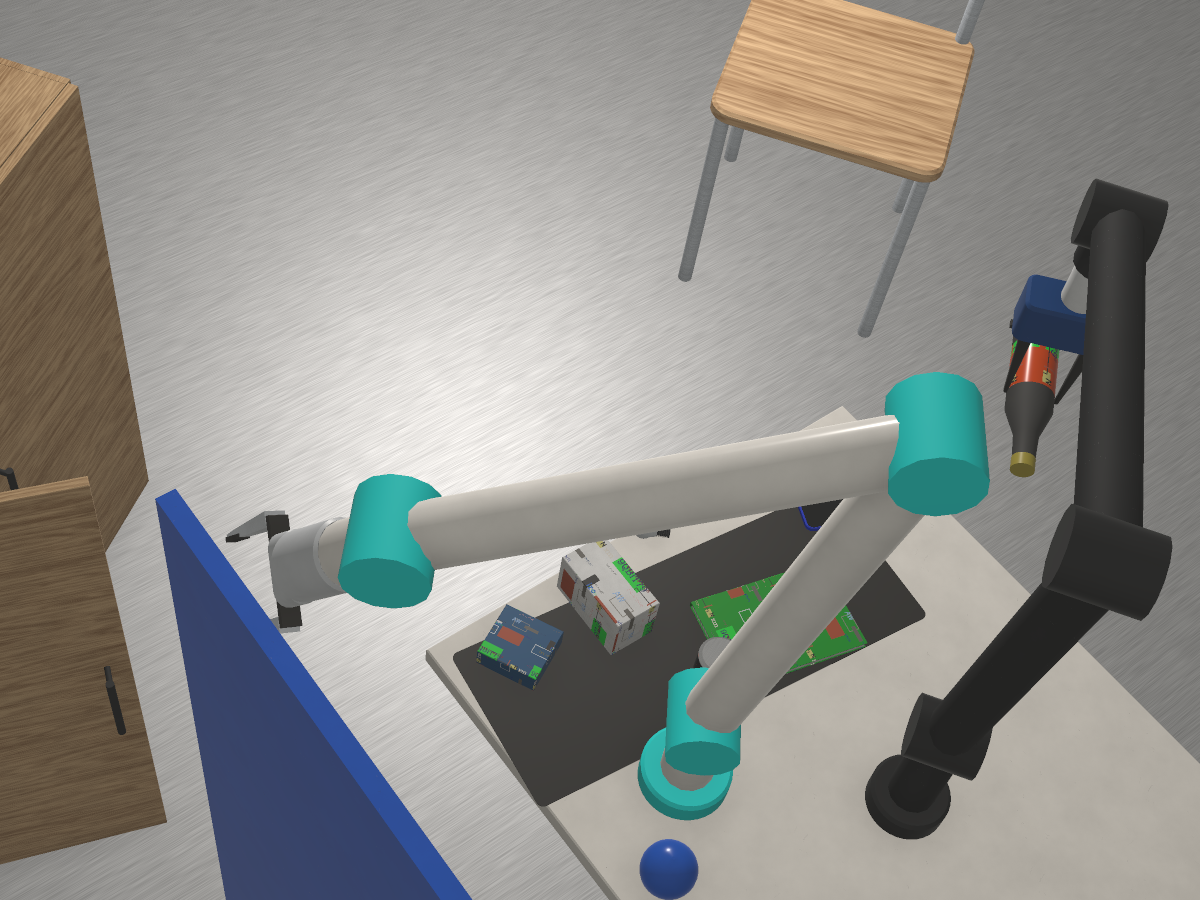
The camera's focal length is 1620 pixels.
How far does the ball at (668, 869) sit from the bottle at (1030, 404)?
A: 0.48 m B: 0.73 m
B
How much distance separates the camera from the bottle at (1030, 404)?
A: 0.79 m B: 1.26 m C: 0.50 m D: 2.01 m
D
What is the distance between the camera and the box at (519, 647)?
A: 1.31 m B: 1.97 m
B
How far off is the box at (519, 647) from point (71, 295)?
A: 0.87 m B: 0.54 m C: 0.34 m
A
When you look at this picture and think about how far things are from the camera, which would you say is nearer, the ball at (668, 869) or point (1150, 502)?
A: point (1150, 502) B: the ball at (668, 869)
B
Find the depth of point (1019, 216).
A: 7.74 m B: 37.28 m C: 3.52 m D: 16.98 m
C
What's the length of the vector from point (313, 46) to point (1150, 502)?
A: 2.02 m B: 3.98 m
A
